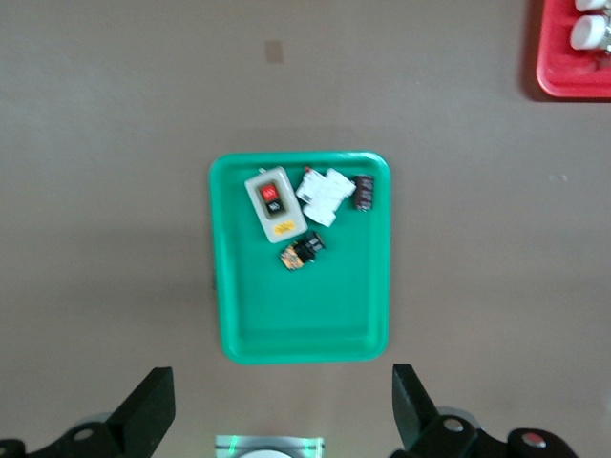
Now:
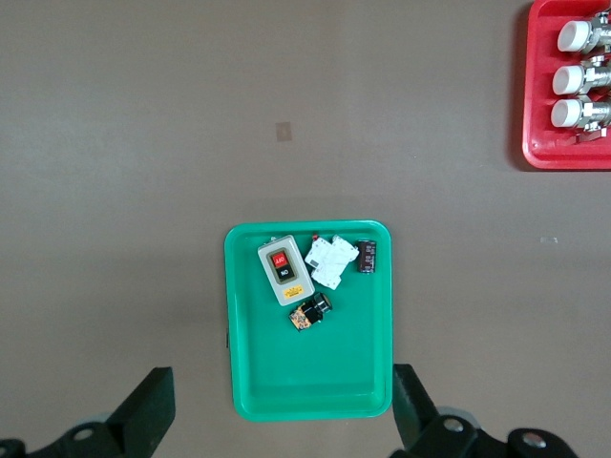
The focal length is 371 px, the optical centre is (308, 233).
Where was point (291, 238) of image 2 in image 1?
[282, 169]
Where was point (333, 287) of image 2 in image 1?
[327, 224]
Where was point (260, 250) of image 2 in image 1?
[247, 182]
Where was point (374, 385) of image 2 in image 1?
[368, 328]
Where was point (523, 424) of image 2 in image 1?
[518, 368]
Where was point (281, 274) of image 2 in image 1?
[270, 208]
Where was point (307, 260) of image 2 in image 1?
[299, 195]
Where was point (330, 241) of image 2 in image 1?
[324, 174]
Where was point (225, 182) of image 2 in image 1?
[210, 109]
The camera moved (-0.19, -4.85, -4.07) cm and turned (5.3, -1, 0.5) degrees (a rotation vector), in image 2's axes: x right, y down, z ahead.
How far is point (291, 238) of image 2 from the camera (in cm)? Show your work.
In image 1: (282, 169)
Lens distortion: small
Corrected for the turn = (282, 169) rotated by (-5.3, 1, -0.5) degrees = (288, 204)
Disparity in y = 204 - 238 = -34 px
Pixels from centre = 204 - 233 = -29 px
Depth = (focal length · move down - pixels from centre · move ahead) / disparity = (371 · (-4.85) - (-29) · (-4.07)) / (-34) = (-1799.35 - 118.03) / (-34) = -1917.38 / (-34) = 56.4 cm
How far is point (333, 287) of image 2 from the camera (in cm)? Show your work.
In image 1: (327, 224)
Lens distortion: small
Corrected for the turn = (327, 224) rotated by (-5.3, 1, -0.5) degrees = (334, 258)
Disparity in y = 258 - 287 = -29 px
Pixels from centre = 258 - 233 = 25 px
Depth = (focal length · move down - pixels from centre · move ahead) / disparity = (371 · (-4.85) - 25 · (-4.07)) / (-29) = (-1799.35 - (-101.75)) / (-29) = -1697.6 / (-29) = 58.5 cm
